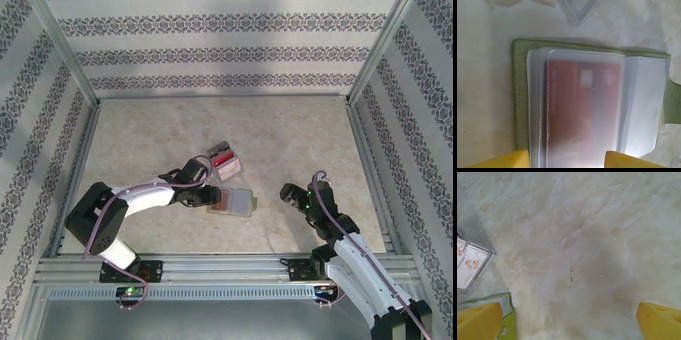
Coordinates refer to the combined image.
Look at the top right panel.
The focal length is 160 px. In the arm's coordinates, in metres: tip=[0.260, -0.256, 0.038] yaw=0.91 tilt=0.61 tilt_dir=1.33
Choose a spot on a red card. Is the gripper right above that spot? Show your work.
Red card: pixel (580, 123)
Spot straight below the gripper: (556, 148)
Error right in the image: about 0.018 m
Error up in the image: about 0.015 m
Image right, in the arm's axes = (cos(yaw), sin(yaw)) = (cos(0.91), sin(0.91)) = (0.614, 0.790)
Image up, in the arm's axes = (-sin(yaw), cos(yaw)) = (-0.790, 0.614)
Move = error right * image right + error up * image up = 0.018 * (0.614, 0.790) + 0.015 * (-0.790, 0.614) = (-0.001, 0.023) m
New position = tip + move = (0.260, -0.256) + (-0.001, 0.023) = (0.259, -0.233) m
Length of the move = sqrt((-0.001)^2 + 0.023^2) = 0.023 m
Lined up (within 0.02 m)? 0.023 >= 0.02, so no
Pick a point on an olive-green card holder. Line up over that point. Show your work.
Olive-green card holder: pixel (520, 102)
Spot straight below the gripper: (556, 148)
Error right in the image: about -0.020 m
Error up in the image: about 0.032 m
Image right, in the arm's axes = (cos(yaw), sin(yaw)) = (cos(0.91), sin(0.91)) = (0.614, 0.790)
Image up, in the arm's axes = (-sin(yaw), cos(yaw)) = (-0.790, 0.614)
Move = error right * image right + error up * image up = -0.020 * (0.614, 0.790) + 0.032 * (-0.790, 0.614) = (-0.038, 0.004) m
New position = tip + move = (0.260, -0.256) + (-0.038, 0.004) = (0.222, -0.252) m
Length of the move = sqrt((-0.038)^2 + 0.004^2) = 0.038 m
Lined up before moving (within 0.02 m)? 0.038 >= 0.02, so no
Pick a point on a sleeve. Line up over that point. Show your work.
Sleeve: pixel (640, 115)
Spot straight below the gripper: (556, 148)
Error right in the image: about 0.088 m
Error up in the image: about 0.008 m
Image right, in the arm's axes = (cos(yaw), sin(yaw)) = (cos(0.91), sin(0.91)) = (0.614, 0.790)
Image up, in the arm's axes = (-sin(yaw), cos(yaw)) = (-0.790, 0.614)
Move = error right * image right + error up * image up = 0.088 * (0.614, 0.790) + 0.008 * (-0.790, 0.614) = (0.048, 0.074) m
New position = tip + move = (0.260, -0.256) + (0.048, 0.074) = (0.308, -0.182) m
Length of the move = sqrt(0.048^2 + 0.074^2) = 0.088 m
Lined up before moving (within 0.02 m)? 0.088 >= 0.02, so no
